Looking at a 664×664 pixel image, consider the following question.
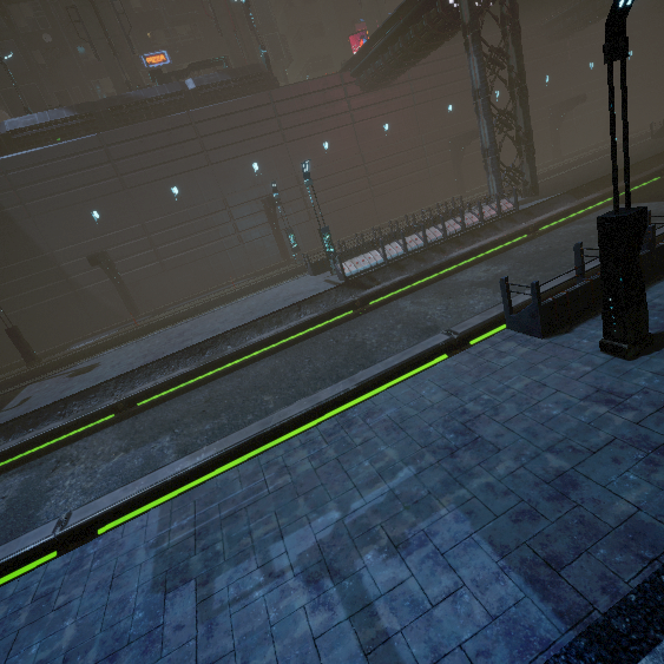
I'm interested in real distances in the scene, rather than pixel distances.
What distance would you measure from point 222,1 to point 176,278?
71.4 ft

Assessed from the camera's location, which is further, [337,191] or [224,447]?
[337,191]

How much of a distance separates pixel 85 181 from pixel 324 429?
27.2m

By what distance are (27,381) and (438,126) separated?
35.2m

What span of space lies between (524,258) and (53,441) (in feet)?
64.7

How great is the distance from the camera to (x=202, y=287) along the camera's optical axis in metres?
29.8

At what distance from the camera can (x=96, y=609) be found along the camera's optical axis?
5.33 metres

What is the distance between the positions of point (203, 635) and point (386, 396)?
4787 mm

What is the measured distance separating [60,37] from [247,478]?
42.5 m

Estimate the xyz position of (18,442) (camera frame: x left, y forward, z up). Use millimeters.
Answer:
(10649, 13202, -3774)

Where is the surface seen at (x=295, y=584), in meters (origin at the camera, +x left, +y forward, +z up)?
(0.44, 4.67, -3.11)

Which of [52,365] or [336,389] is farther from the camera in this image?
[52,365]

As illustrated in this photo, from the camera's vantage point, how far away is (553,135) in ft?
122

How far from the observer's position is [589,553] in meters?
3.88

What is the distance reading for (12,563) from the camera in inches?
300

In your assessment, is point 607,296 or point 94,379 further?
point 94,379

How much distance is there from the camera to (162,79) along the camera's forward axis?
28671 mm

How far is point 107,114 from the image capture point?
2562 cm

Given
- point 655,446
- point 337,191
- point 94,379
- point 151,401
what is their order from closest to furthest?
1. point 655,446
2. point 151,401
3. point 94,379
4. point 337,191

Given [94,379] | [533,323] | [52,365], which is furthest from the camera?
[52,365]

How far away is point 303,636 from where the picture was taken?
13.4 feet

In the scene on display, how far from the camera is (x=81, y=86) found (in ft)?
109

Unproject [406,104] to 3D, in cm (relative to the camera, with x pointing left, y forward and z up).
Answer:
(-633, 3164, 1924)
